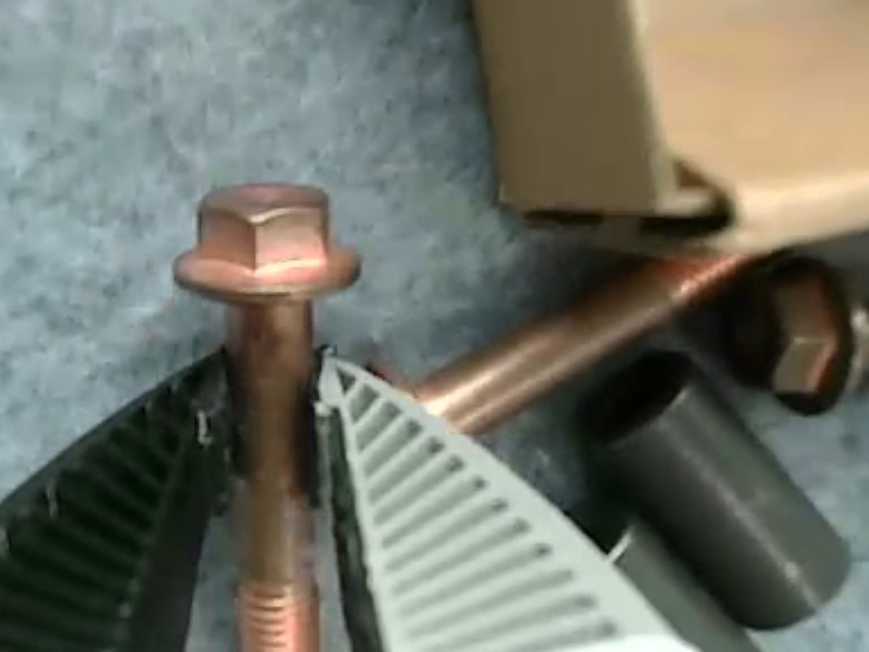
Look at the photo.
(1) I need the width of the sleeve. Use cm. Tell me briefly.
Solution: roughly 1.7 centimeters
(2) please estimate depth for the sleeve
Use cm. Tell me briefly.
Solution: The camera is 12.8 centimeters from the sleeve.
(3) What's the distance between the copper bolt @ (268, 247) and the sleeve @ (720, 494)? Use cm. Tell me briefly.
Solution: roughly 6.7 centimeters
